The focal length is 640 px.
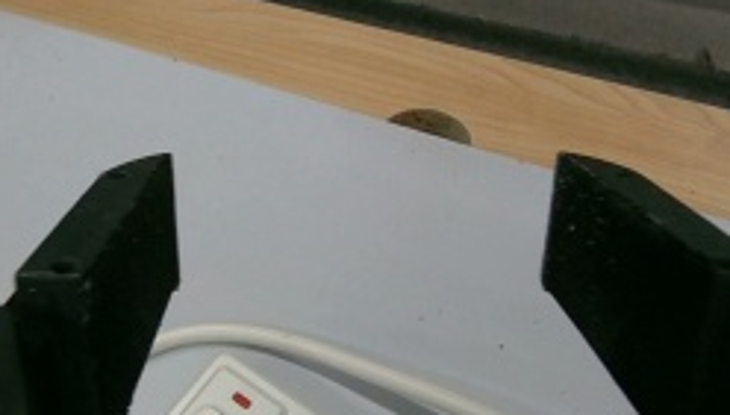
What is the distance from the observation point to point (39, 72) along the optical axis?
35.8cm

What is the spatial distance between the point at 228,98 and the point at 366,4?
4.012 ft

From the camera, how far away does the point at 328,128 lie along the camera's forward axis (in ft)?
1.071

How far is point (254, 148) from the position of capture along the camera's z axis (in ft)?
1.041

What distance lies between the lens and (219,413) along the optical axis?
208mm

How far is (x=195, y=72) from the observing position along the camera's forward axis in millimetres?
355

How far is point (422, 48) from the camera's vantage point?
0.400 m

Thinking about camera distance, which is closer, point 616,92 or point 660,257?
point 660,257

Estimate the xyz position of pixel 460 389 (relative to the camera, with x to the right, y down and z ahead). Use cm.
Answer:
(3.4, 6.6, 24.2)

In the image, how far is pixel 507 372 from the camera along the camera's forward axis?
246mm

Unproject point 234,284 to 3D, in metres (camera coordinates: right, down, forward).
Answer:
(-0.056, 0.032, 0.269)

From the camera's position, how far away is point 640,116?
36.0cm

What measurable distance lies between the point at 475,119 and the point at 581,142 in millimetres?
56

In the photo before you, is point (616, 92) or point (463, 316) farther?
point (616, 92)

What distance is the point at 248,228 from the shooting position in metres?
0.287

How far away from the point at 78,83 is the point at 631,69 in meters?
1.237

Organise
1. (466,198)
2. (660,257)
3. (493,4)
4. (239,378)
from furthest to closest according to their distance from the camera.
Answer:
(493,4)
(466,198)
(239,378)
(660,257)

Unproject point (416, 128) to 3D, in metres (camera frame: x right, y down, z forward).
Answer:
(0.028, -0.044, 0.356)

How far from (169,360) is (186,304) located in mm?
25

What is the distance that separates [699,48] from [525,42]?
0.352 metres

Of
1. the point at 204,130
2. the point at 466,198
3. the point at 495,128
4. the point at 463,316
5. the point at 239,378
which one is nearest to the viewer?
the point at 239,378

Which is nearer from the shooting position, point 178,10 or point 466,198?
point 466,198

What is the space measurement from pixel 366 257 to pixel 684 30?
1.384m
